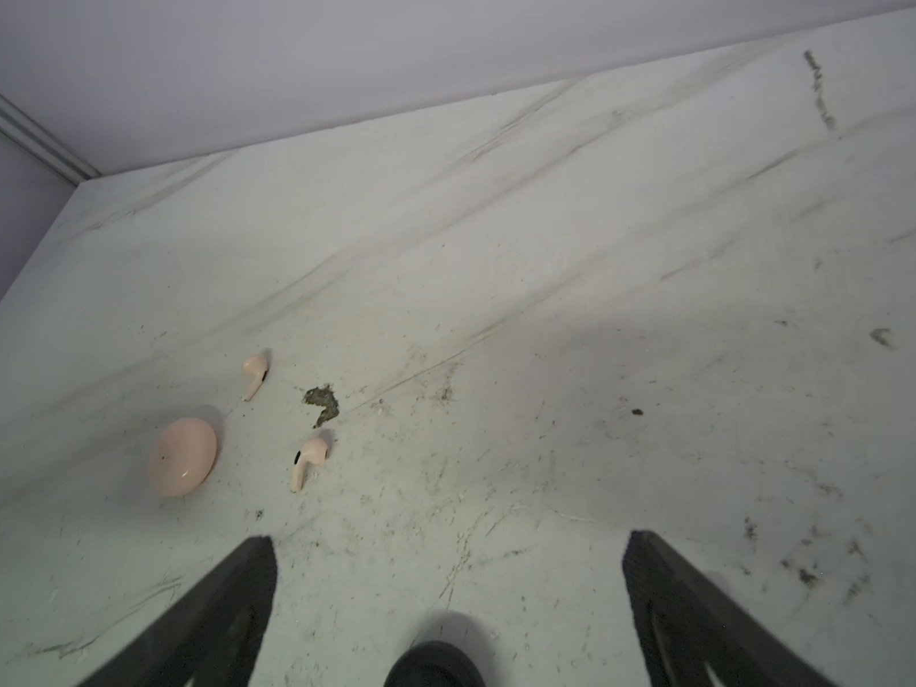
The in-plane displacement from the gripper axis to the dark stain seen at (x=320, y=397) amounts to 3.5in to the left and 2.6in down.
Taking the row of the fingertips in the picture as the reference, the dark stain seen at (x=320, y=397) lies above it.
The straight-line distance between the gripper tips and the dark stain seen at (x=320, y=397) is 7.5in.
